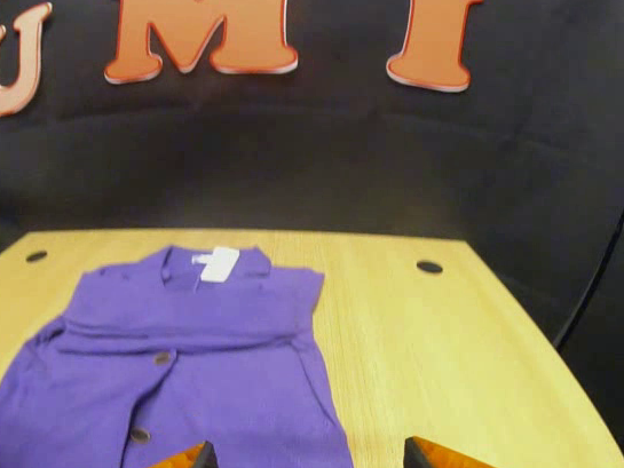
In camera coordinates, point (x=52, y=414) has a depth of 25.8 cm.
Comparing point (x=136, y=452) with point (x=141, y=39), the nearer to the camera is point (x=136, y=452).
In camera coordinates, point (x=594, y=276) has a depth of 72.0 cm.
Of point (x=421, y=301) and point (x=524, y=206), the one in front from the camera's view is point (x=421, y=301).
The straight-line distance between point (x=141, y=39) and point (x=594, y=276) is 113.9 cm.
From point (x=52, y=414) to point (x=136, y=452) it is 11.6 cm.
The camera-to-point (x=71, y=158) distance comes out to 64.0 cm.
